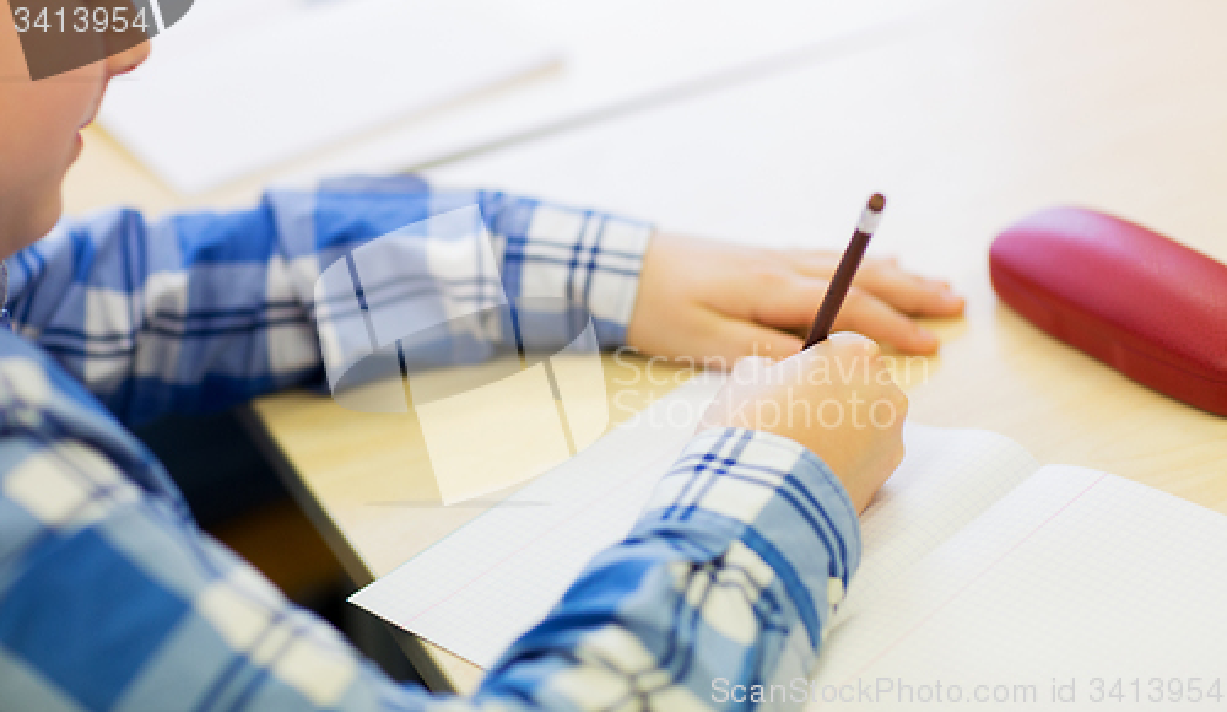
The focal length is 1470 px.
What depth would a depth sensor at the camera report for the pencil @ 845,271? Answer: ~24.9 inches.
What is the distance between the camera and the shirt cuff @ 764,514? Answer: ~22.4 inches.
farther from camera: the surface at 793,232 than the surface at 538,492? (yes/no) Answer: Yes.
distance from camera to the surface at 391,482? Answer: ~26.8 inches.
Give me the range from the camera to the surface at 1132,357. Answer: ~26.5 inches.
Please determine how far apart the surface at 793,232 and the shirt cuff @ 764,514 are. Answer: ~11.6 inches.
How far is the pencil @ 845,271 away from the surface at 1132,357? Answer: ~5.9 inches.
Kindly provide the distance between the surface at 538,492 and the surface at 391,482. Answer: ~2.8 inches.
